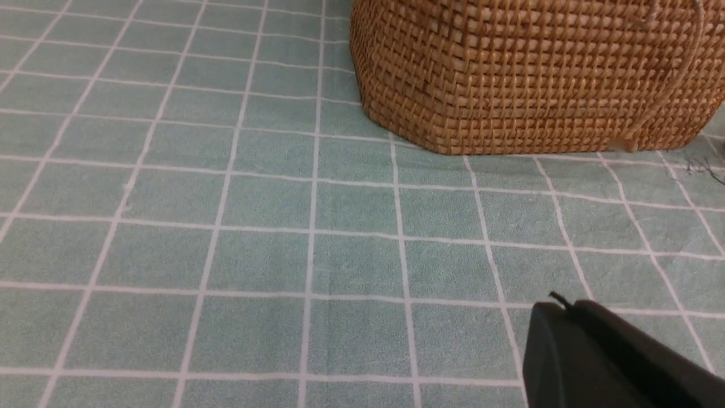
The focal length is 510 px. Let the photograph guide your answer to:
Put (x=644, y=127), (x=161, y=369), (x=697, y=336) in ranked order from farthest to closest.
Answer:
(x=644, y=127) > (x=697, y=336) > (x=161, y=369)

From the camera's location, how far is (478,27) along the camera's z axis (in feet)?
0.856

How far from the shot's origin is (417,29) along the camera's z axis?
0.279 m

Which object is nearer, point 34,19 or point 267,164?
point 267,164

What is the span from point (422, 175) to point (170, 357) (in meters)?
0.174

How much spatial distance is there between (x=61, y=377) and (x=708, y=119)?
39.0cm

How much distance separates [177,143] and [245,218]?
0.241ft

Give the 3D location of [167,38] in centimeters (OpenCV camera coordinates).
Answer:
(-14.8, -12.8, 38.4)

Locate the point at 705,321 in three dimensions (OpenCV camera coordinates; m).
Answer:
(0.177, 0.058, 0.268)

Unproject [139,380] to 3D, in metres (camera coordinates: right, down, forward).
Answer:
(-0.088, 0.066, 0.200)

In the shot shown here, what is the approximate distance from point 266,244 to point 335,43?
221mm

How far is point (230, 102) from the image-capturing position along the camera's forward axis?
13.36 inches

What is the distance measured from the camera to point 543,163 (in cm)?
34.1

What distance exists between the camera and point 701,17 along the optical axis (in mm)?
271

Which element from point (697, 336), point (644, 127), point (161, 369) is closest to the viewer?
point (161, 369)

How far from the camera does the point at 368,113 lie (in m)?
0.344

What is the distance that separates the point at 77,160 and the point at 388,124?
18.2 cm

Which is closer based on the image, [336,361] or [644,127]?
[336,361]

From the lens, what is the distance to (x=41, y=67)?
1.101 feet

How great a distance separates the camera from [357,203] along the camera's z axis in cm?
28.9

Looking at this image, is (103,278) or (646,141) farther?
(646,141)

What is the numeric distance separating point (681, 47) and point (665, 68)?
0.015m

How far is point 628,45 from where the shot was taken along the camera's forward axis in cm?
28.0
